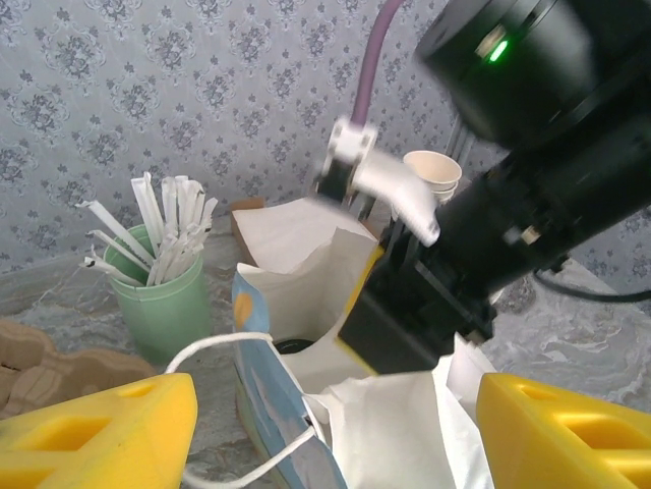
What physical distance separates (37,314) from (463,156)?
94.4 centimetres

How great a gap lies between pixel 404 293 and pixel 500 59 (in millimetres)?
115

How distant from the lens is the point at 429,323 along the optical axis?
0.675 ft

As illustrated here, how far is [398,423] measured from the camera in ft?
0.79

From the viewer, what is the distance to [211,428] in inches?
18.62

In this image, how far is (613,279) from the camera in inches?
31.09

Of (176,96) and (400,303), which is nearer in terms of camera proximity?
(400,303)

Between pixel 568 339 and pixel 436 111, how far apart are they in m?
0.55

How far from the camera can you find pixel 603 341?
63.6cm

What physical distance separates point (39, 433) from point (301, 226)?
0.63 meters

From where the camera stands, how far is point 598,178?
0.532ft

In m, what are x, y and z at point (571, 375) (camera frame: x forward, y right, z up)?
(0.583, 0.355, -0.192)

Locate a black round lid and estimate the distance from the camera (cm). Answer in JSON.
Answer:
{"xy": [293, 346], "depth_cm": 42.8}

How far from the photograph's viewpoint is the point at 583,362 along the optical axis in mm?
602

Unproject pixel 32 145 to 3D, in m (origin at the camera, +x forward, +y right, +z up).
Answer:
(0.526, -0.398, 0.133)

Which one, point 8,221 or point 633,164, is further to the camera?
point 8,221

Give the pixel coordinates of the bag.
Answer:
(275,408)

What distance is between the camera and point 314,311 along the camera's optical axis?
1.387 feet

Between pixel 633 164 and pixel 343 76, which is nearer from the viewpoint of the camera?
pixel 633 164
